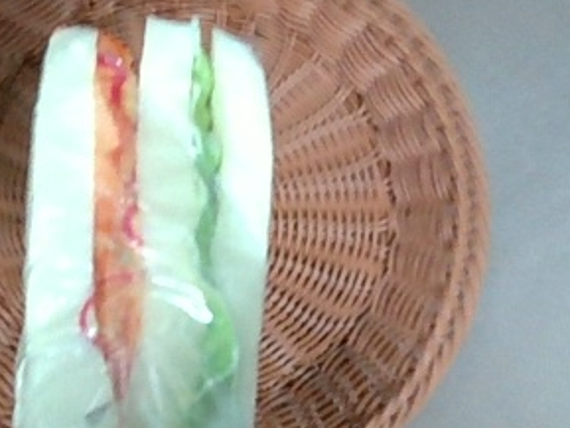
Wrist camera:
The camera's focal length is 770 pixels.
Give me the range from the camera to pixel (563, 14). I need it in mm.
~376 millimeters

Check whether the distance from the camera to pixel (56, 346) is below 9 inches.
yes

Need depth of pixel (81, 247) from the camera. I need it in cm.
~12.8 centimeters

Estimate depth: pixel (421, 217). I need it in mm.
~373 millimeters

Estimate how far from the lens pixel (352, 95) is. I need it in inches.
~14.9 inches

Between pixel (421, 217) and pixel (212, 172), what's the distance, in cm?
~24.9 centimeters

